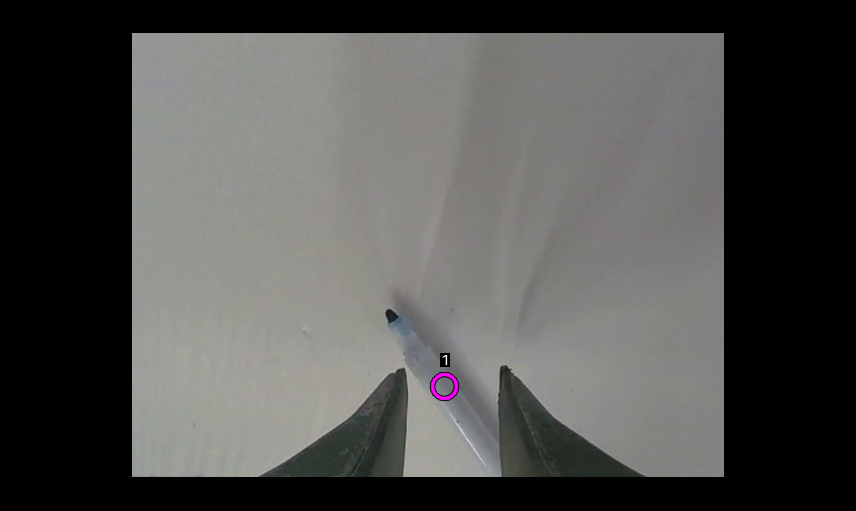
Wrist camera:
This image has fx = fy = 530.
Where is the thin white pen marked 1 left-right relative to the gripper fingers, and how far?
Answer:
Centering the tool tip on the thin white pen marked 1 calls for a sideways translation of 0.3 cm left.
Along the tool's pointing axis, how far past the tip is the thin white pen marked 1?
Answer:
Depth-wise, along the approach, the thin white pen marked 1 lies in front of the fingers by 0.9 cm.
